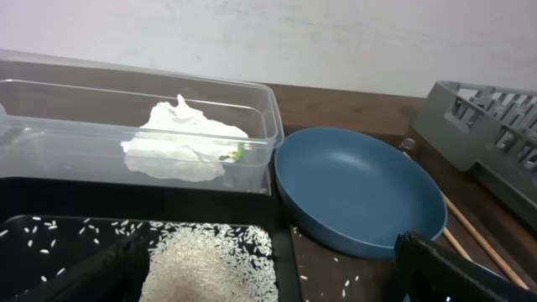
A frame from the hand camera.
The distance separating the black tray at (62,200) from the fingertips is 24.8cm.
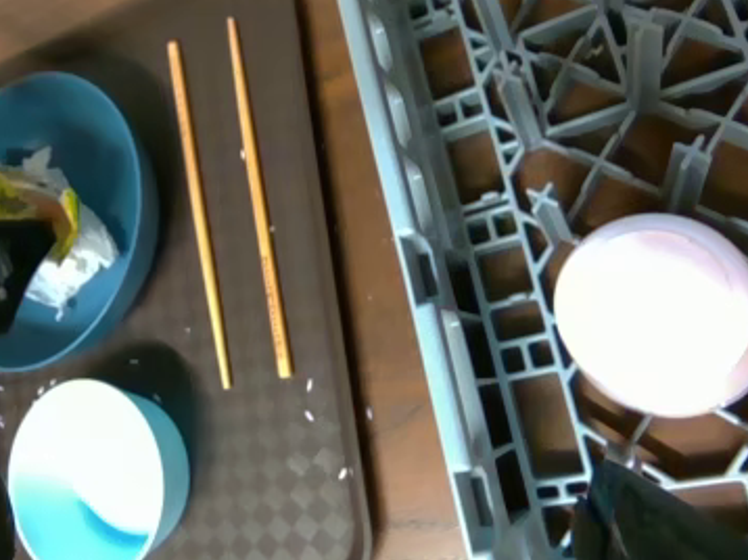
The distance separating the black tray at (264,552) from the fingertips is 32.1cm.
